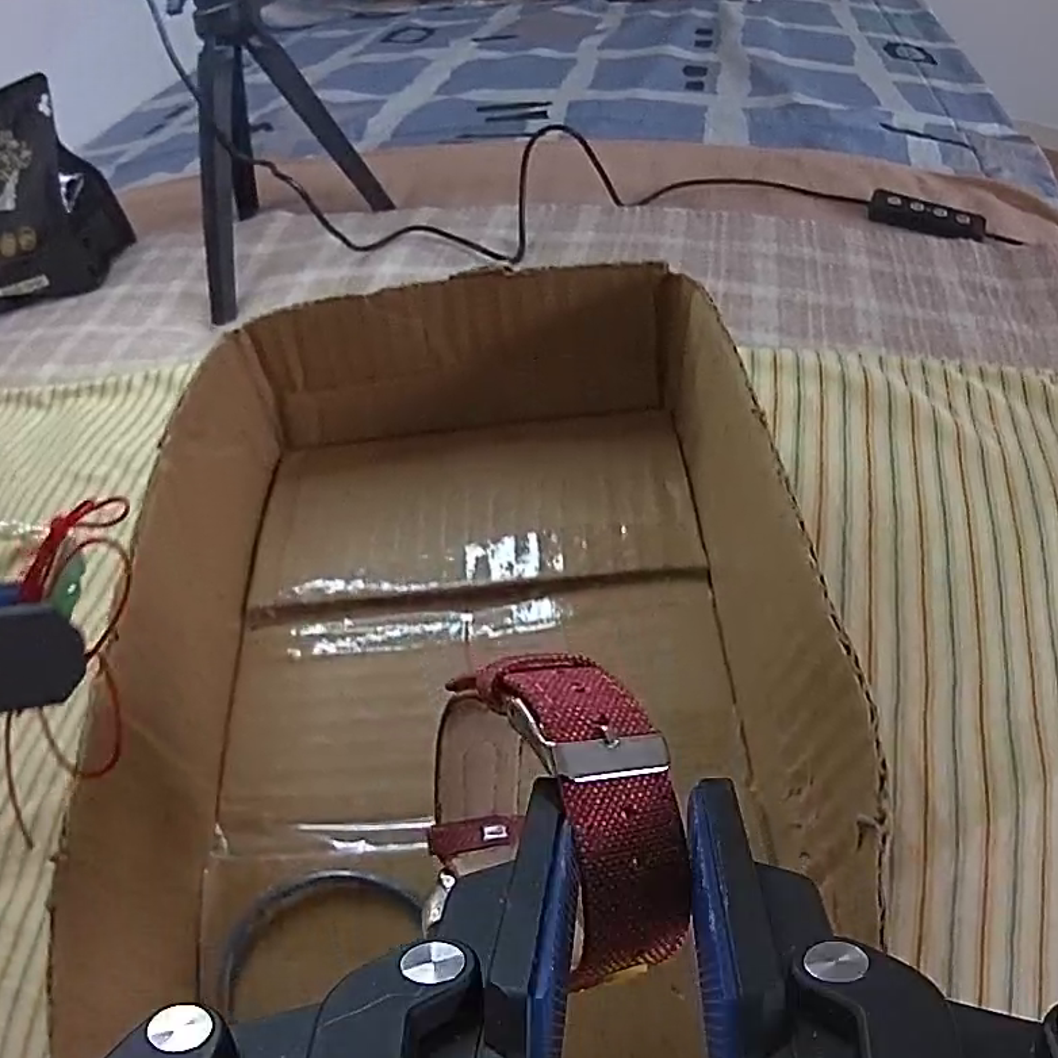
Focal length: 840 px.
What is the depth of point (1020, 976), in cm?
18.3
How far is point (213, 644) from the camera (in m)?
0.232
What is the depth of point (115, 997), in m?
0.144
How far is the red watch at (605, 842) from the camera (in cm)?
12.4
